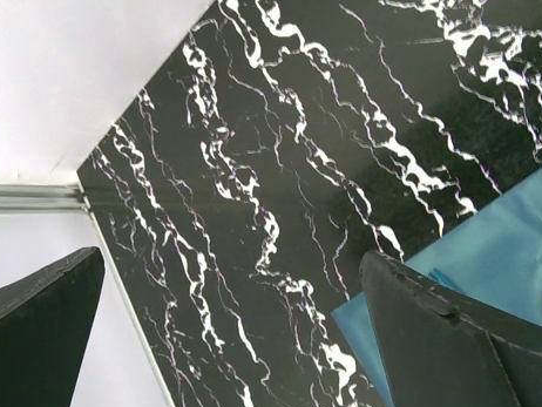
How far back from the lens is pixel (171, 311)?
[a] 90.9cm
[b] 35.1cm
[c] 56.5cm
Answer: [c]
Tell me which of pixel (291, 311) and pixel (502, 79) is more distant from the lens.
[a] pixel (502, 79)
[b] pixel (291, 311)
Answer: [b]
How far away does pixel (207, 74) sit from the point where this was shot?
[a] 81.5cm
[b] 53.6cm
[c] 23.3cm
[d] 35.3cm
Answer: [b]
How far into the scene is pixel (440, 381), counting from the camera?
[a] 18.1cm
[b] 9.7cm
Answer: [b]
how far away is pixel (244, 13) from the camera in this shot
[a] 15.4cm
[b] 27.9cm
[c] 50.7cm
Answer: [c]
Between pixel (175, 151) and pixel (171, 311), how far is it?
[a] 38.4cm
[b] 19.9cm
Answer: [b]
